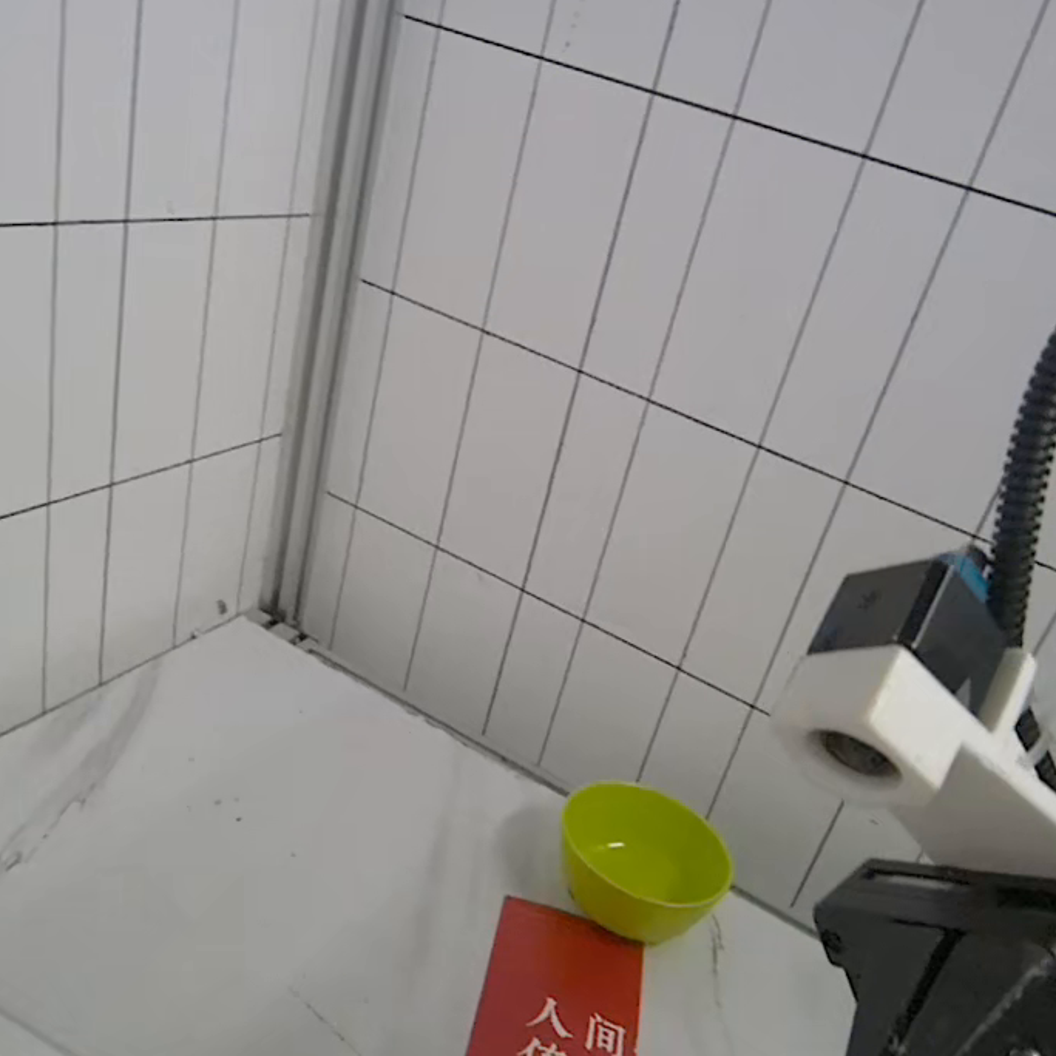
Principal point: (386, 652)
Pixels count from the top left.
Query: where is the orange card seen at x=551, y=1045 relative to the camera? answer as x, y, z in inches, using x right, y up, z forward.
Result: [2.4, -7.6, 22.5]
